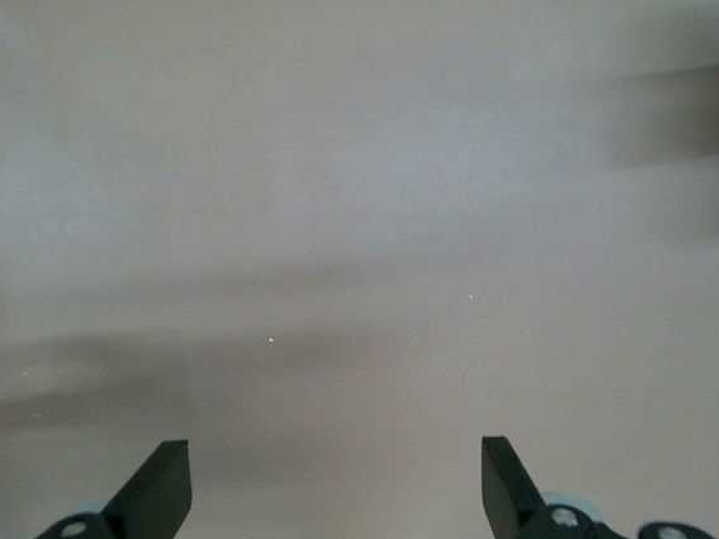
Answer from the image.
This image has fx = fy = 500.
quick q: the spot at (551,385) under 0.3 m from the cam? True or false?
false
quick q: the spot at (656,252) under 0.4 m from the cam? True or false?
false
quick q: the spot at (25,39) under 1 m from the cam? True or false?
true
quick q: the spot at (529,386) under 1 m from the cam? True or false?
true
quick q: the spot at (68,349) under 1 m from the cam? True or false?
true
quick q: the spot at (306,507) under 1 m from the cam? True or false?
true
